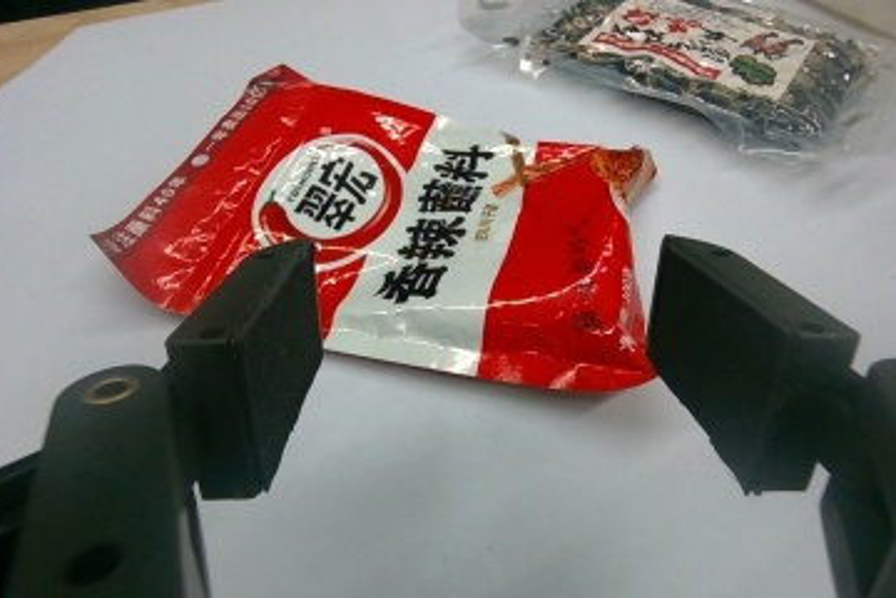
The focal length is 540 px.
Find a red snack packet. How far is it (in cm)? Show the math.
Pixel: (466, 223)
Endpoints: (170, 176), (636, 284)
Size in pixels = √((636 − 170)² + (284 − 176)²) = 478 px
Actual size ≈ 20.7 cm
Distance = focal length × actual size ÷ size in pixels = 540 × 20.7 ÷ 478 = 23.4 cm
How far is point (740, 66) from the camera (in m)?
0.311
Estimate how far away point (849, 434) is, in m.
0.070
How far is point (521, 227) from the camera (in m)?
0.226
